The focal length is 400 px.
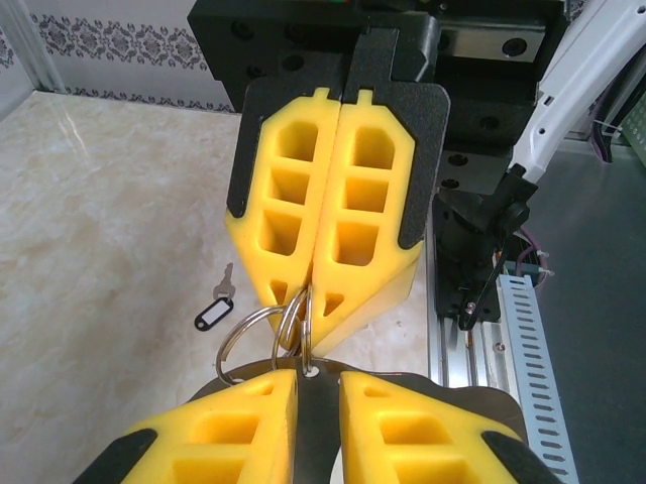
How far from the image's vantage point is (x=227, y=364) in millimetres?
405

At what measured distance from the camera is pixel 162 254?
49.3 cm

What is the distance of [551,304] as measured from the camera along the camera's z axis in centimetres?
46.4

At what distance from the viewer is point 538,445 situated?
1.195ft

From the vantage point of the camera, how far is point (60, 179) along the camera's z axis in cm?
57.3

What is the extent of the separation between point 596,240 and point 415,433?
581mm

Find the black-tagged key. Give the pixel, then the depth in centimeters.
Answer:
(214, 313), 44.0 centimeters

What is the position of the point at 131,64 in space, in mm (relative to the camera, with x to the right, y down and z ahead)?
(-344, -338, 732)

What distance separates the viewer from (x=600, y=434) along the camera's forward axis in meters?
0.373

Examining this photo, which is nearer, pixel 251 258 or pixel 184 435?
pixel 184 435

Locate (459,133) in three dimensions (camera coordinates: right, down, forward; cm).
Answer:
(4.8, -3.8, 13.3)

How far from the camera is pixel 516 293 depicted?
0.471 metres

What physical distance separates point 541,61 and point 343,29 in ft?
0.186

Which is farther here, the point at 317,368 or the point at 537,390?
the point at 537,390

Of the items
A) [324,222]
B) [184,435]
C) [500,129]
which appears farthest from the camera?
[500,129]

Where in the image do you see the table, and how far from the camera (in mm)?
(101, 252), 491 mm

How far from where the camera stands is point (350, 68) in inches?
3.91

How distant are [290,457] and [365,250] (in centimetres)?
5.2

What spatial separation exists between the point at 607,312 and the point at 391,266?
492mm
